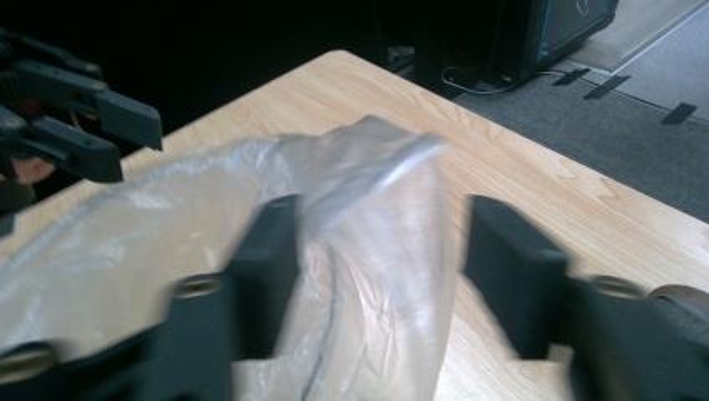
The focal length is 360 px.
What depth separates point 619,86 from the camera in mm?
1396

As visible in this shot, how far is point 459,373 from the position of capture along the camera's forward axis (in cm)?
24.7

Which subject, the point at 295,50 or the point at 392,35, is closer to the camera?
the point at 295,50

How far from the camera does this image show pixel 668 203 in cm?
102.4

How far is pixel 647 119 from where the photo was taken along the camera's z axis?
1255 millimetres

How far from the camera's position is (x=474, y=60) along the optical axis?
1.427m

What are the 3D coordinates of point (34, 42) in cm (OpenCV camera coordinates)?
(-19.4, -9.6, 22.0)

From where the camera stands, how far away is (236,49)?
1.062 metres

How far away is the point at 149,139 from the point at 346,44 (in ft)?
4.037

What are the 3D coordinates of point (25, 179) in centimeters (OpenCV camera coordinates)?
(-21.5, -1.3, 23.6)

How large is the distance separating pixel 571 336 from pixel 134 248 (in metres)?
0.410

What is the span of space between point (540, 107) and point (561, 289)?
1528 millimetres

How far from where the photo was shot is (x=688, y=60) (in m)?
1.421

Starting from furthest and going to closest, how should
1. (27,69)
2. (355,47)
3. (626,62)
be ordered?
(626,62)
(355,47)
(27,69)

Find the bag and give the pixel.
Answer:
(368, 191)

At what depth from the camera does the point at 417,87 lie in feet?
1.592

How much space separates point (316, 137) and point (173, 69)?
746mm

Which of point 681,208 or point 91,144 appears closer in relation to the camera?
point 91,144
